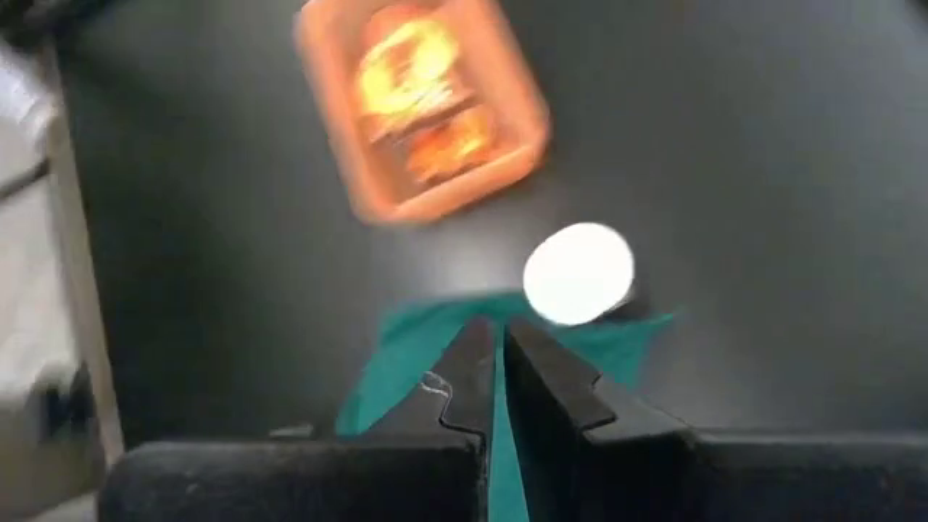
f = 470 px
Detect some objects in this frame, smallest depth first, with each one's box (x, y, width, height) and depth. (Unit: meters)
white round lid: [523, 223, 111, 103]; 0.233 m
orange plastic container: [296, 0, 254, 223]; 0.344 m

